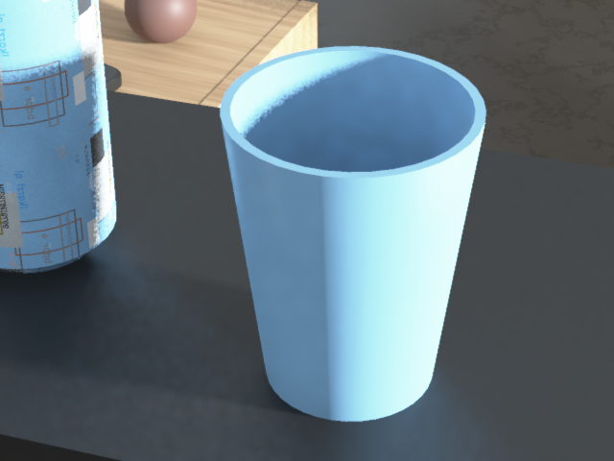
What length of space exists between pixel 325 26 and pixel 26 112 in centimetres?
323.1

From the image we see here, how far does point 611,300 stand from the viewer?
529 millimetres

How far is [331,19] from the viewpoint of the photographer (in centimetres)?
373.0

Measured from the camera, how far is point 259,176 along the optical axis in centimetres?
43.0

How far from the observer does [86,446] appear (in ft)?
1.542

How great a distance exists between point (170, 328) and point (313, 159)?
0.076m

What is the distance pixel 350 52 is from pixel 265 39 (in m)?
0.400

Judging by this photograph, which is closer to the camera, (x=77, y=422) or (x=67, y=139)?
(x=77, y=422)

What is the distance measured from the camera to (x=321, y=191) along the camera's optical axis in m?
0.421

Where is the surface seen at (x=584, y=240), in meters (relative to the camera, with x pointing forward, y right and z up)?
(0.559, 0.098, -0.004)

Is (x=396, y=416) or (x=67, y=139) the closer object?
(x=396, y=416)

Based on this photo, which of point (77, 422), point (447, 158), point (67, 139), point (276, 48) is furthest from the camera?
point (276, 48)

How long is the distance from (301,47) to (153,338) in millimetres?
416

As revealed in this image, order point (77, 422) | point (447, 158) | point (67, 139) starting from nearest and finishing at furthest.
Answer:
point (447, 158)
point (77, 422)
point (67, 139)

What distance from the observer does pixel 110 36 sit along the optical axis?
2.875 ft

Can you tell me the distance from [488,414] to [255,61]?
0.406 metres

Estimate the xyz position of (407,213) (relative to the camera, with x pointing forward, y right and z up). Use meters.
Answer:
(0.429, 0.027, 0.005)

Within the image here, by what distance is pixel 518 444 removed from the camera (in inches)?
18.50

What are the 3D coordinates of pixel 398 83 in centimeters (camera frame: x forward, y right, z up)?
(47.8, 2.8, 4.5)

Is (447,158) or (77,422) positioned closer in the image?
(447,158)

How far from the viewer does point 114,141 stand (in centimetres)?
61.7

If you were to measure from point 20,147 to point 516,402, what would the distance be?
17.8 cm

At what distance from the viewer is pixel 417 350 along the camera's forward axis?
470mm
